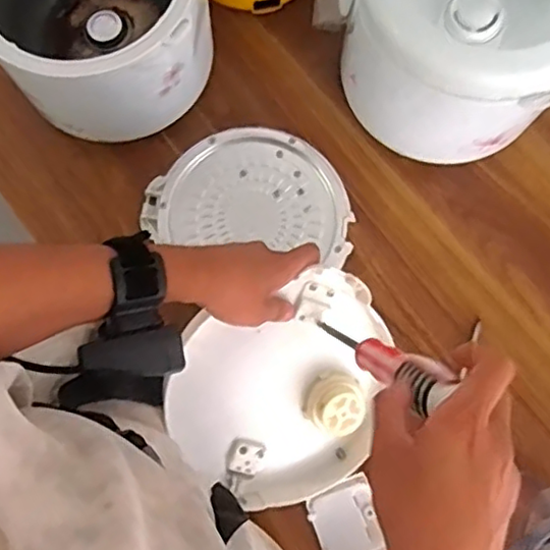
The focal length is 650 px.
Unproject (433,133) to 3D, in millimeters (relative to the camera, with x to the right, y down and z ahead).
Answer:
(145, -130, 586)

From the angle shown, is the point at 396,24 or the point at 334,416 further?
the point at 334,416

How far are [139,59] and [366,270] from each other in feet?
0.998

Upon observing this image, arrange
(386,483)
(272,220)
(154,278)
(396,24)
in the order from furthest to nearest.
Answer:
(272,220) → (396,24) → (154,278) → (386,483)

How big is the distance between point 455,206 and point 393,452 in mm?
361

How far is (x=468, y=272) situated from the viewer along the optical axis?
0.662m

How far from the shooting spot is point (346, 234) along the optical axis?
65.3 cm

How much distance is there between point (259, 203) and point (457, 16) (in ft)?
0.877

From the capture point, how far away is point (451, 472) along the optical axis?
1.156 feet

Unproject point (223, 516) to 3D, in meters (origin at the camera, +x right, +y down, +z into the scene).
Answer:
(-0.036, 0.165, 0.464)

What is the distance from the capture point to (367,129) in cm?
65.3

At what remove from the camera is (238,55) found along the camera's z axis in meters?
0.682

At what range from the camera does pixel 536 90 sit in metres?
0.500

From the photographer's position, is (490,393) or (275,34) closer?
(490,393)

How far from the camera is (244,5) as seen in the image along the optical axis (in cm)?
67.2

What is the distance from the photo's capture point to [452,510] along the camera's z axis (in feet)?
1.135

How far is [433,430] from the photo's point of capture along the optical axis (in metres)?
0.364

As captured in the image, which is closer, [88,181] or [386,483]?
[386,483]

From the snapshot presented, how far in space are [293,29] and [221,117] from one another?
13.2 cm

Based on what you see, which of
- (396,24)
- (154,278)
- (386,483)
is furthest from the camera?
(396,24)

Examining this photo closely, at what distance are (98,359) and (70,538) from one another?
144mm

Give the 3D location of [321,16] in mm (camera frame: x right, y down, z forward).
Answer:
(51, -286, 692)

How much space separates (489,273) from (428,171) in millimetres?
120
